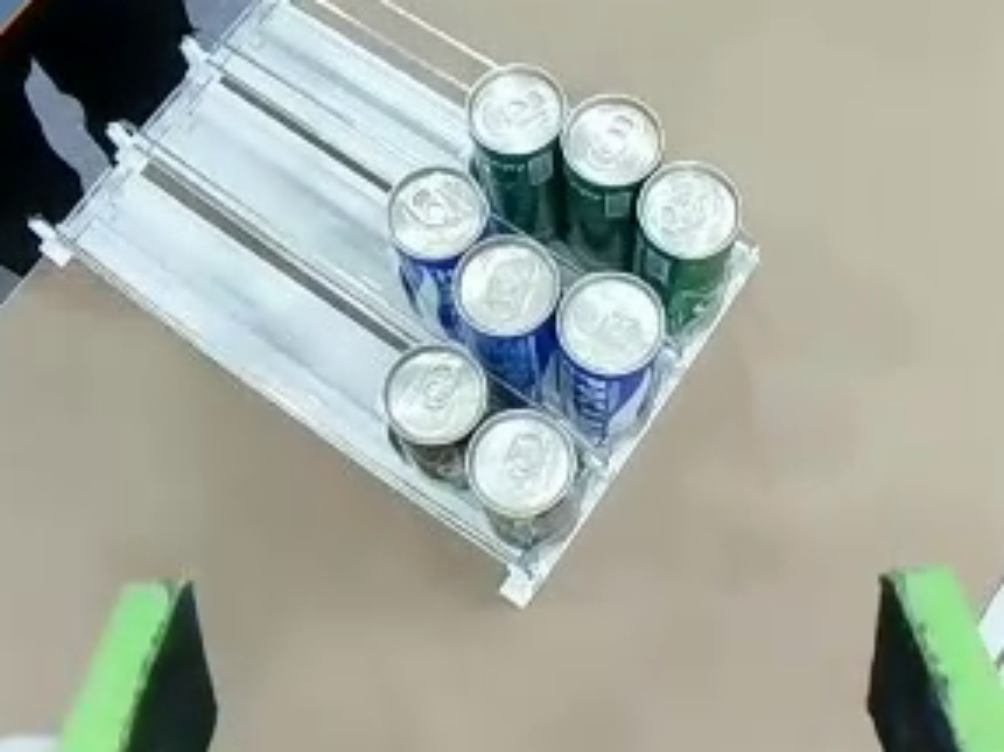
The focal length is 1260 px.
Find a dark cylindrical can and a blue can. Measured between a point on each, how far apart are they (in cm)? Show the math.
Dark cylindrical can: pixel (690, 208), depth: about 61.4 cm
Blue can: pixel (512, 285), depth: about 60.1 cm
Difference in the image plane: about 9.4 cm
Depth difference = 61.4 - 60.1 = 1.3 cm
Distance = sqrt(difference in the image plane^2 + depth difference^2) = sqrt(9.4^2 + 1.3^2) = 9.5 cm
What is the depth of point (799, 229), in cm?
76.1
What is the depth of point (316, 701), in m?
0.658
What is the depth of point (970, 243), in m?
0.754
